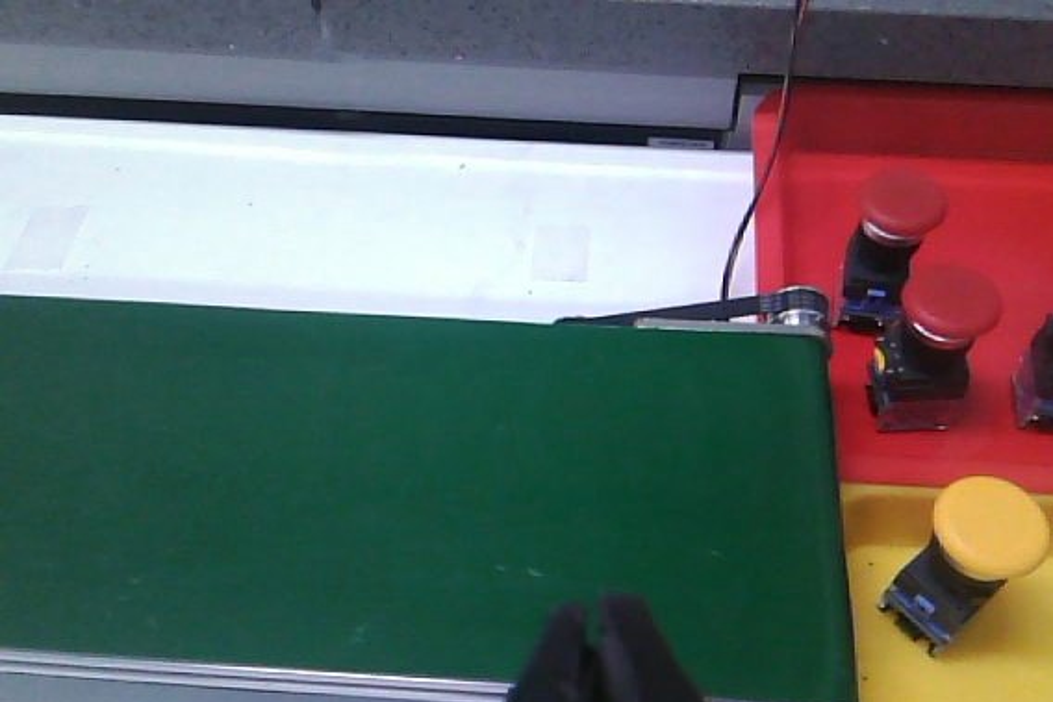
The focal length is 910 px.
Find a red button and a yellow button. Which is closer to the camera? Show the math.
Red button: pixel (903, 202), depth ≈ 39.4 cm
Yellow button: pixel (990, 526), depth ≈ 30.8 cm
Compare the depths: 30.8 < 39.4
Closer: yellow button
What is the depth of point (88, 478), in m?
0.33
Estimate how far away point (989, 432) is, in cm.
41.6
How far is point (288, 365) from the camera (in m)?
0.36
